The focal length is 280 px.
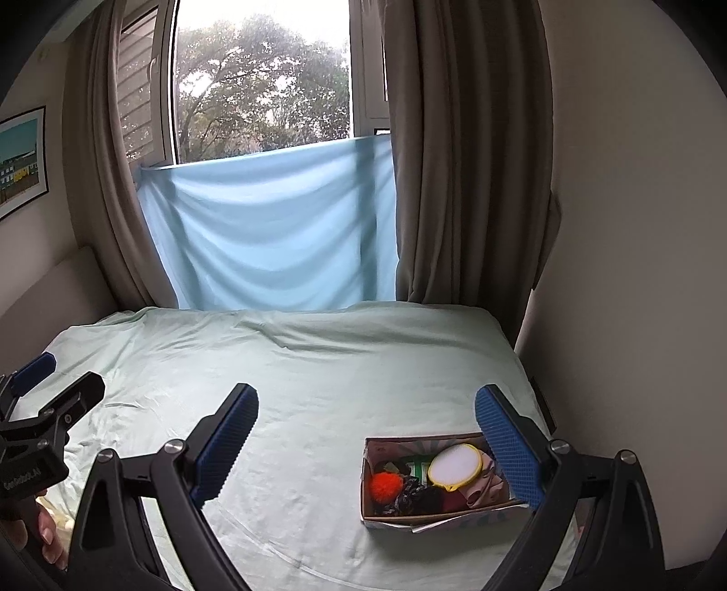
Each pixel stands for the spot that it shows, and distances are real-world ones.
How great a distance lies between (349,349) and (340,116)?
88.5cm

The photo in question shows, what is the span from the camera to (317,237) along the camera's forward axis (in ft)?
3.71

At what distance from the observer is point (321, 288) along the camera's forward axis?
4.149 ft

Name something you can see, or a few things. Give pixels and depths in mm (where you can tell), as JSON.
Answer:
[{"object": "small cardboard box", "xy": [386, 514]}, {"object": "orange pompom", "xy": [385, 485], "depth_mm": 453}, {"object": "wall", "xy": [636, 273]}]

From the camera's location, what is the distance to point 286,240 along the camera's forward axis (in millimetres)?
1137

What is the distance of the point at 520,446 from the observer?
0.250 ft

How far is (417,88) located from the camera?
615 mm

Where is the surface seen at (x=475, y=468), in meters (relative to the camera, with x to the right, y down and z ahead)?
(0.204, 0.289, 0.422)

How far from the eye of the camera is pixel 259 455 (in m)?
0.57

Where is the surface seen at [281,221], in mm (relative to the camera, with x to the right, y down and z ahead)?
(-345, -375, 1093)

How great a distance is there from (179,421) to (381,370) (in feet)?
2.04

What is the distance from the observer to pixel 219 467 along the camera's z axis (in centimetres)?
7.6

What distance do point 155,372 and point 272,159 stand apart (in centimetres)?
92.7

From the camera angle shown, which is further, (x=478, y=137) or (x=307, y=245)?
(x=307, y=245)

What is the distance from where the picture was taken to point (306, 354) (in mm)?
859

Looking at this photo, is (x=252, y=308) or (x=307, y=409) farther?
(x=252, y=308)

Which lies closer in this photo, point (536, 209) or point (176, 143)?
point (536, 209)

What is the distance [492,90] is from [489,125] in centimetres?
13.2
